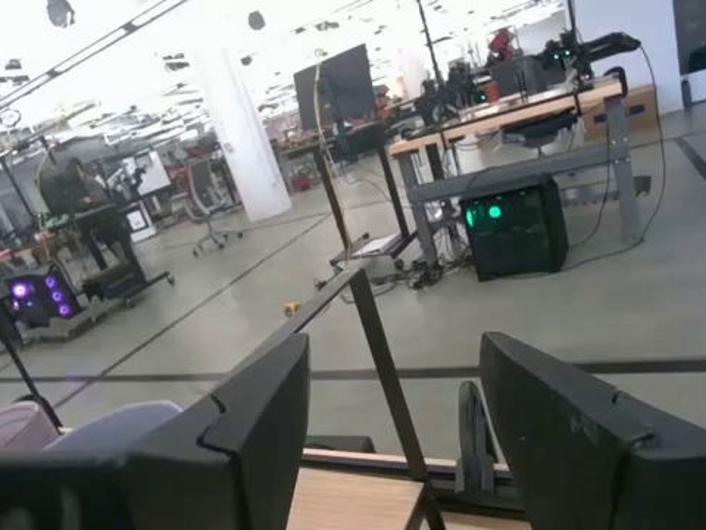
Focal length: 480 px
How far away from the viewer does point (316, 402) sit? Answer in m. About 2.075 metres.
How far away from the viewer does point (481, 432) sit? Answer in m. About 0.316 metres.
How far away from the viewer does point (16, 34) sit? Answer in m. About 4.376 metres.
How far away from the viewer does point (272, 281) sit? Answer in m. About 3.902 metres.
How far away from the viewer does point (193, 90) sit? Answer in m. About 4.904 metres.
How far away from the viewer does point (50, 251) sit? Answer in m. About 4.470 metres.
